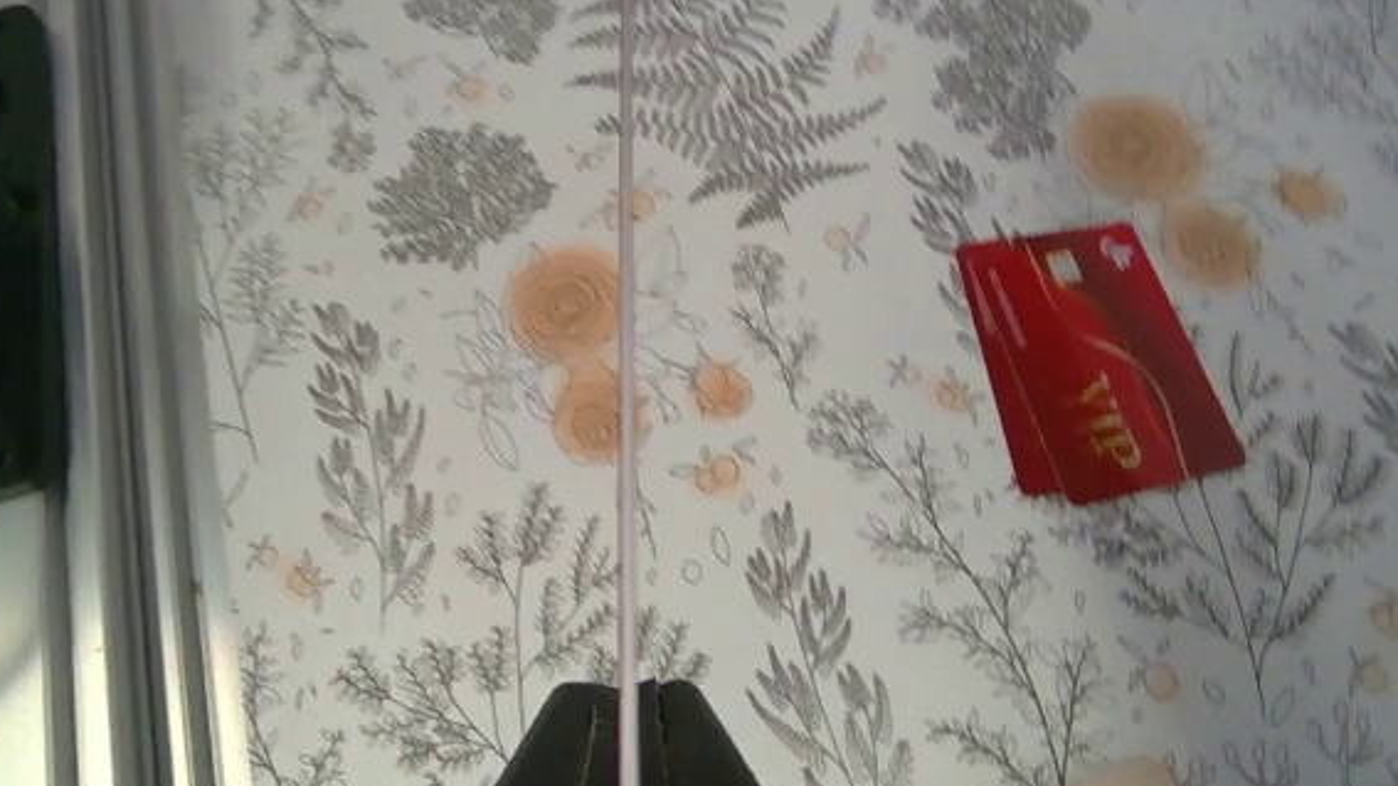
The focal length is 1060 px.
Q1. How wide is the red credit card near x=1110, y=412 from the gripper's point of view?
[1] 6.3 cm [2] 3.3 cm
A1. 1

Q2. Estimate how far from the lens the red credit card near x=1110, y=412 is.
[1] 31.3 cm [2] 13.9 cm [3] 20.9 cm
A2. 1

